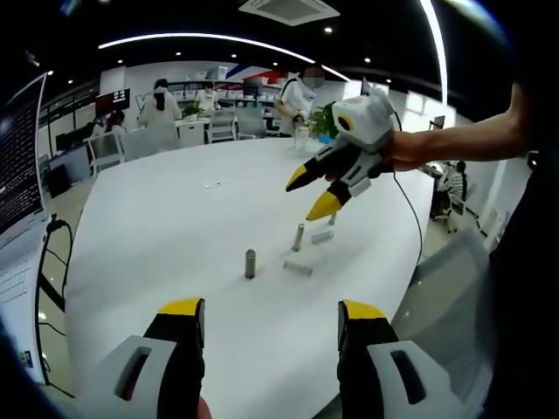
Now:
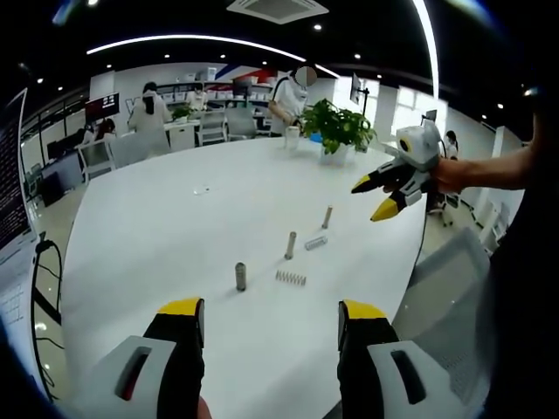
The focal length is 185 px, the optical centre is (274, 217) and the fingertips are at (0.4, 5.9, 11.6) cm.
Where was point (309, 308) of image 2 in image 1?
[314, 299]
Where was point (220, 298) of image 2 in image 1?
[227, 284]
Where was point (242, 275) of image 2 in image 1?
[252, 262]
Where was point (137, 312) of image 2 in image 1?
[142, 298]
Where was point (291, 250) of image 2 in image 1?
[298, 243]
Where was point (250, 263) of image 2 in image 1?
[260, 251]
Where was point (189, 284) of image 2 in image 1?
[196, 273]
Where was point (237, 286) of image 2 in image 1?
[245, 273]
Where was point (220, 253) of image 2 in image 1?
[228, 245]
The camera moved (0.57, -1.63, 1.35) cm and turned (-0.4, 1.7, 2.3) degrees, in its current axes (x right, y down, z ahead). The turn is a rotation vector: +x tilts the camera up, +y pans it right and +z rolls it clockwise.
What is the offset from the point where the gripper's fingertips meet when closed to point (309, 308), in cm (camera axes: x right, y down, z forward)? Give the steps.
In image 1: (314, 299)
Lens distortion: too large to triangulate
Estimated depth ≈ 25.8 cm
Right of the camera ≈ 5.4 cm
Down from the camera ≈ 14.1 cm
Offset = (right, down, depth) − fingertips = (5.4, 14.1, 25.8) − (0.4, 5.9, 11.6) = (5.0, 8.2, 14.2) cm
If I closed now, would that point be between the fingertips? no
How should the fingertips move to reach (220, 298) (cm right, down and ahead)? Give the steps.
In image 1: (227, 284)
Lens distortion: too large to triangulate
Estimated depth ≈ 26.1 cm
Right of the camera ≈ -8.4 cm
Down from the camera ≈ 12.6 cm
Offset = (right, down, depth) − fingertips = (-8.4, 12.6, 26.1) − (0.4, 5.9, 11.6) = (-8.8, 6.7, 14.5) cm
If I closed now, would that point be between the fingertips? no
